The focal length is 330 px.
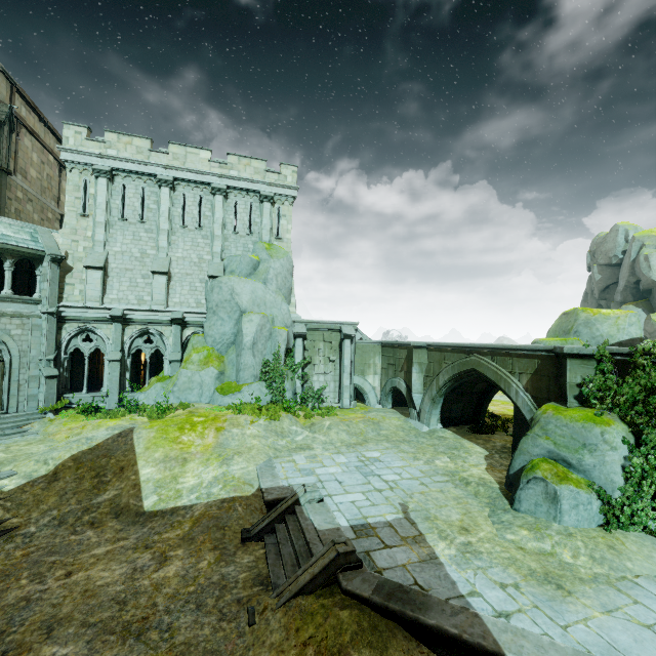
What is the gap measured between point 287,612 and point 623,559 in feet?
25.5

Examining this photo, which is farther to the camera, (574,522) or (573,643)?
(574,522)

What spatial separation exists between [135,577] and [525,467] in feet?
35.9

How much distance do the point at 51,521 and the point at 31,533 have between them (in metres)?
0.53

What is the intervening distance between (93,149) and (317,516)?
2332 centimetres

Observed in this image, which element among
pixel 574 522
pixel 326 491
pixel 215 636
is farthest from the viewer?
pixel 326 491

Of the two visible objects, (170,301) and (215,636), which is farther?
(170,301)

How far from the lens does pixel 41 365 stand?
1778cm

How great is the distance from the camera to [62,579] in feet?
26.1

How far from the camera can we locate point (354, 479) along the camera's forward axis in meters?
11.8

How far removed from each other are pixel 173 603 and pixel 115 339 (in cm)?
1596

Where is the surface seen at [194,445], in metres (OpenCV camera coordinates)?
(-5.62, 4.93, 13.78)

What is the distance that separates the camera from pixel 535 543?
8156 mm

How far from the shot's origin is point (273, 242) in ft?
74.6

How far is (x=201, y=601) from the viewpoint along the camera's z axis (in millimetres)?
7305

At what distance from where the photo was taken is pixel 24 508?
400 inches

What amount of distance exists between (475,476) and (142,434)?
13.4 meters

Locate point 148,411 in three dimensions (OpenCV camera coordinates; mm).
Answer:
(-9426, 4377, 17188)

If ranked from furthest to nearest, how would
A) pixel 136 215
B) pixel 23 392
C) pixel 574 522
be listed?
pixel 136 215
pixel 23 392
pixel 574 522

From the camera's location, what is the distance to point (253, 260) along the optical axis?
21125mm

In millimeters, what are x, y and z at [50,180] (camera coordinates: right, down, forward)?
(-21754, -11540, 25734)

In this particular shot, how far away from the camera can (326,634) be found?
19.7 feet

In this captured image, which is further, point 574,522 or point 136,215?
point 136,215
